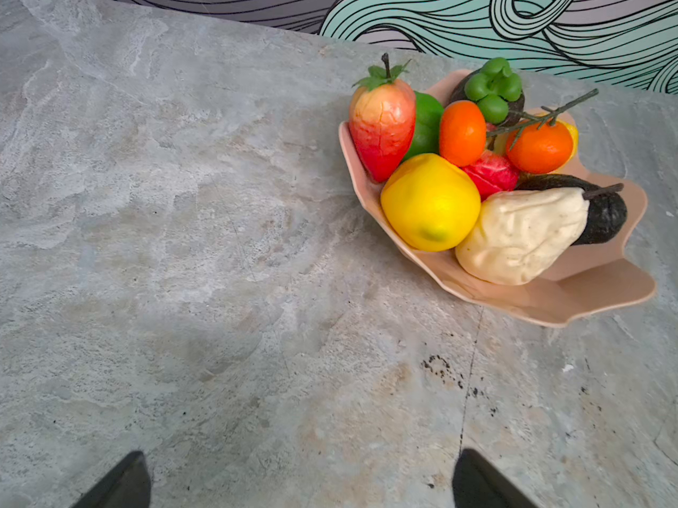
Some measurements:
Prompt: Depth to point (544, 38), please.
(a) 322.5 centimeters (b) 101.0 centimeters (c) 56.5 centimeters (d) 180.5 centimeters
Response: (c) 56.5 centimeters

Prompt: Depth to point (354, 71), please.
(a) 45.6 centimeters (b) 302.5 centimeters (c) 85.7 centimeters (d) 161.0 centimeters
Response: (a) 45.6 centimeters

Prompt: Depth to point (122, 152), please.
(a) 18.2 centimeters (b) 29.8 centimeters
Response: (b) 29.8 centimeters

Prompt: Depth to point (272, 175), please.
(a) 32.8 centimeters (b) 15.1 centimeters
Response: (a) 32.8 centimeters

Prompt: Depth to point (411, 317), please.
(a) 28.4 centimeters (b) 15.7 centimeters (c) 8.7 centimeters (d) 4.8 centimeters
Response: (a) 28.4 centimeters

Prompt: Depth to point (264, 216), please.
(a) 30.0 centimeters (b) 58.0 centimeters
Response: (a) 30.0 centimeters

